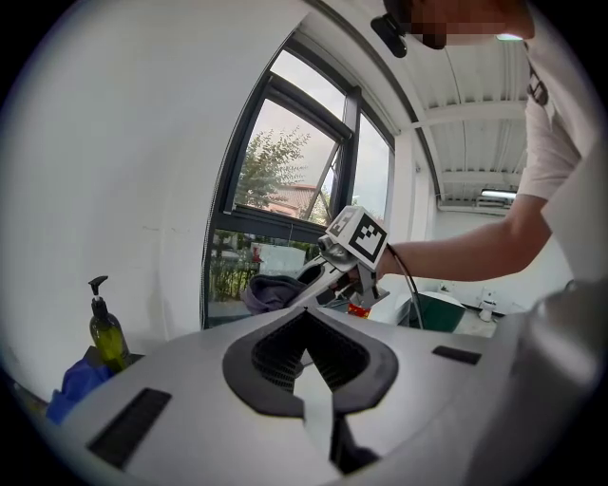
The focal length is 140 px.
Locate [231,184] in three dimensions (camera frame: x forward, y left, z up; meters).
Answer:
(0.549, 0.308, 0.235)

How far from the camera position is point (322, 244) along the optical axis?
23.4cm

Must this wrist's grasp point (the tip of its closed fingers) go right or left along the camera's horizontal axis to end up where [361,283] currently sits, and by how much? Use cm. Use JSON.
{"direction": "right", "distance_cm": 7.2}

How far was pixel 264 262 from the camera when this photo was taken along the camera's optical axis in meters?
0.82

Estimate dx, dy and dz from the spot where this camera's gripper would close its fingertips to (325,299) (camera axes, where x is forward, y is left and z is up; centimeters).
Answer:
(7.6, -2.1, -2.8)

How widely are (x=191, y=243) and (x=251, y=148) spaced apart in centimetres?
58.8

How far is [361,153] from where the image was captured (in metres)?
1.26

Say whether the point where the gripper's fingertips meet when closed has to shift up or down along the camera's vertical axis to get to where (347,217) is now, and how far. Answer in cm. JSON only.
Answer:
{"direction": "up", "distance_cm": 8.6}

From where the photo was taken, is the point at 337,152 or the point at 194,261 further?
the point at 337,152

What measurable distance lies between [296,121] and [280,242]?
779mm

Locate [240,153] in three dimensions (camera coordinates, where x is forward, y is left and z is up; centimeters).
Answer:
(54.7, 27.9, 38.4)

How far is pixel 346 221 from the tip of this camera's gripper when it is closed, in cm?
13.0

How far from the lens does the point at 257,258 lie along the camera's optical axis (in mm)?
790

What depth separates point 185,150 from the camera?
0.24m

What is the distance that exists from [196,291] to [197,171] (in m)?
0.29

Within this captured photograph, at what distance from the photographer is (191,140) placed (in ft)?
0.81

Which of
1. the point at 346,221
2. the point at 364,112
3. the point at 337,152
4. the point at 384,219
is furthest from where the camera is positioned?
the point at 384,219

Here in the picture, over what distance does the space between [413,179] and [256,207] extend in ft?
5.50

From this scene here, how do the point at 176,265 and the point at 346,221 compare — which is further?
the point at 176,265

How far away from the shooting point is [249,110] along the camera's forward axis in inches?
20.47

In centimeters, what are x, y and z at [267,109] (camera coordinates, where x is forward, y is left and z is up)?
(63.8, 20.9, 74.7)

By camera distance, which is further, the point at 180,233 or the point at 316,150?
the point at 316,150

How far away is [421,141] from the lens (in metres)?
1.54

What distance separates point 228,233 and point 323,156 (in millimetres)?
794

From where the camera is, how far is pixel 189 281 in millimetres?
287

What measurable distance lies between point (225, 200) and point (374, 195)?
1516 millimetres

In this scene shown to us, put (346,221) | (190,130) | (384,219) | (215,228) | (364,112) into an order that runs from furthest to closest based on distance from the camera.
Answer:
(384,219), (364,112), (215,228), (190,130), (346,221)
